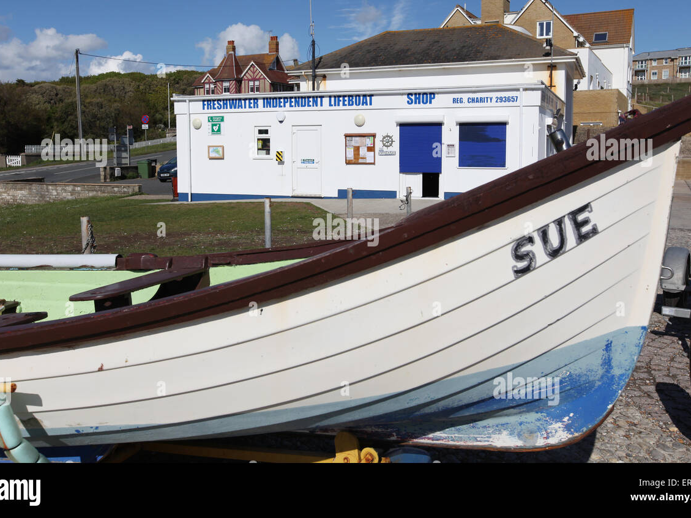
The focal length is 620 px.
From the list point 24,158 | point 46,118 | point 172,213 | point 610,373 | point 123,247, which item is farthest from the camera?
point 46,118

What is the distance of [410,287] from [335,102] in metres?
19.6

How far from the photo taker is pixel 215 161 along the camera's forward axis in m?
23.8

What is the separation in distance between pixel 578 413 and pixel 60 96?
74806mm

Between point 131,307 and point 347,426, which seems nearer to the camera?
point 131,307

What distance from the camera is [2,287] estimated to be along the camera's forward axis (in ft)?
18.0

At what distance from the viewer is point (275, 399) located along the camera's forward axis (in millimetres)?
3531

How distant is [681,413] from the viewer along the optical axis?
5.03m

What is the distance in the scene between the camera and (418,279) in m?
3.29

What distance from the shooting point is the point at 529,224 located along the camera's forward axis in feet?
11.0

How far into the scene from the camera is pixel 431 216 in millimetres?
3193

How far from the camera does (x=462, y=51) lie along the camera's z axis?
3019cm

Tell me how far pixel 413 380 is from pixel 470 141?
18.5m

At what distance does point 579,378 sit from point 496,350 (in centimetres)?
62

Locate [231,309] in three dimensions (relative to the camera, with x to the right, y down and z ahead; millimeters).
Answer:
(-595, 264, 3225)

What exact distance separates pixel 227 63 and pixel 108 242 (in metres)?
65.6

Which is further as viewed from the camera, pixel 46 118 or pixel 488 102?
pixel 46 118

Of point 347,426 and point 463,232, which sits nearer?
point 463,232

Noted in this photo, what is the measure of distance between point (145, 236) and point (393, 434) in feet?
39.2

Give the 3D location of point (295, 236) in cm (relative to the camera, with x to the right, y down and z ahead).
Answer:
(-112, -50, 1400)

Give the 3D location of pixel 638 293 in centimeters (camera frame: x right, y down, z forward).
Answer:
(175, 21, 371)

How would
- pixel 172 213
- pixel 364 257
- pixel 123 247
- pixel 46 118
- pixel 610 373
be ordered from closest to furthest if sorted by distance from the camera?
1. pixel 364 257
2. pixel 610 373
3. pixel 123 247
4. pixel 172 213
5. pixel 46 118

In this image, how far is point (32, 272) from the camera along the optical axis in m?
5.53
